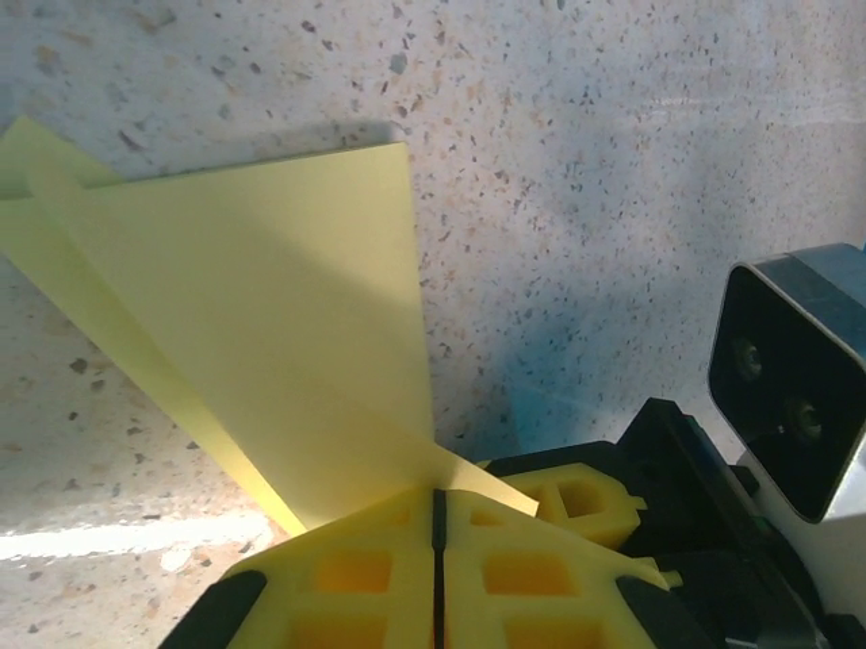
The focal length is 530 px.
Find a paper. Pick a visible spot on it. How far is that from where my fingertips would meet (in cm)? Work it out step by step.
Where the fingertips would meet: at (440, 517), depth ≈ 9.3 cm
Paper: at (268, 276), depth ≈ 10.3 cm
Ahead = object depth − fingertip depth = 10.3 − 9.3 = 1.0 cm
Right of the fingertips ≈ -3.3 cm
Down from the fingertips ≈ -4.3 cm
Straight-line distance = √(ahead² + right² + down²) = √(1.0² + (-3.3)² + (-4.3)²) = 5.5 cm
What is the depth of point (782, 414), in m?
0.11
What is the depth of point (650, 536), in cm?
12.6
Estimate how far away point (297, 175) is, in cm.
10.3
